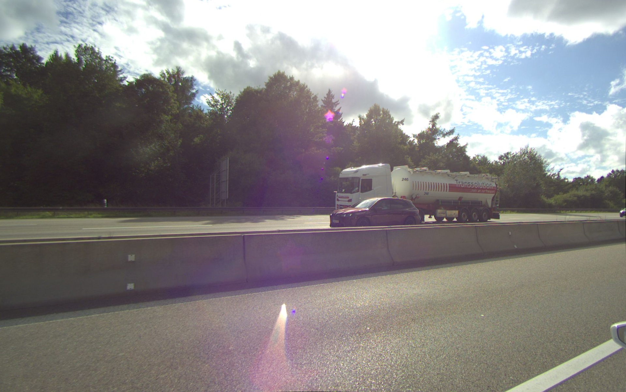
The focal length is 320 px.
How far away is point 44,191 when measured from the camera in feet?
115

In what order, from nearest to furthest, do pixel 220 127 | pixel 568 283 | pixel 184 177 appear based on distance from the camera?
pixel 568 283
pixel 184 177
pixel 220 127

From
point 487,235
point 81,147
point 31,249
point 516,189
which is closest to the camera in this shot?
point 31,249

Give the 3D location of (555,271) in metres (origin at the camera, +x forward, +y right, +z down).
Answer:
(6.99, 5.23, 1.53)

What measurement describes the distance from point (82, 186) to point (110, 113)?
8571 mm

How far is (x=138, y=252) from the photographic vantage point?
5.07 meters

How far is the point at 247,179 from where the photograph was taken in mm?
34557

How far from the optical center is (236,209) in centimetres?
3014

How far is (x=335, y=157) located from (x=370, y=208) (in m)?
39.5

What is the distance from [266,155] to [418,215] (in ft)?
89.3

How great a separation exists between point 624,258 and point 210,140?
51.7 metres

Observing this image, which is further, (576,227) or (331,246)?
(576,227)

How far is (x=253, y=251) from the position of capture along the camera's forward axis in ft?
19.8

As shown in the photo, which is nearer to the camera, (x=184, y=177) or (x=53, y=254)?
(x=53, y=254)

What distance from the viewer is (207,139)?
5222 cm

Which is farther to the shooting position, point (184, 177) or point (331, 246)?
point (184, 177)

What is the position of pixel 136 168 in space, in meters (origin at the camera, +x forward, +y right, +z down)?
(38.94, -21.67, -3.46)

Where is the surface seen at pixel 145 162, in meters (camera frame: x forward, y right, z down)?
(40.87, -21.62, -4.40)

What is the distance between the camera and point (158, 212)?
26295mm

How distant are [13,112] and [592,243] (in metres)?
53.0

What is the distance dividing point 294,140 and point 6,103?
3461cm

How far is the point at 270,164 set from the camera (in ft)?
135

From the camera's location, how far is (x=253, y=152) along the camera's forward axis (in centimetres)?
3840
